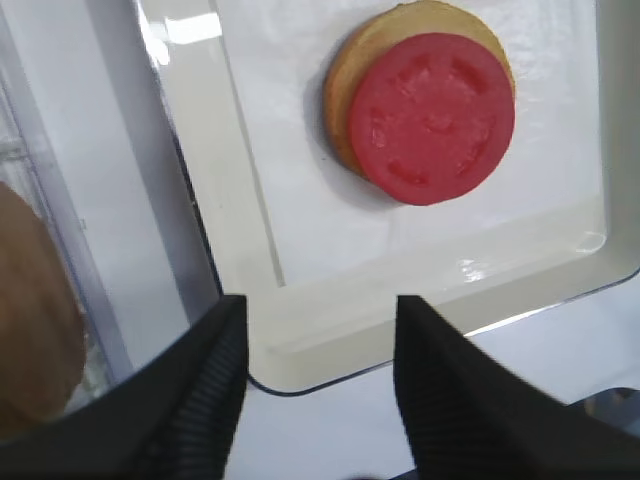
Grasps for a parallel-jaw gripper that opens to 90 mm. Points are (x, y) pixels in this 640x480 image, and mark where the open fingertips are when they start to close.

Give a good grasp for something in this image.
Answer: [[314, 394], [315, 327]]

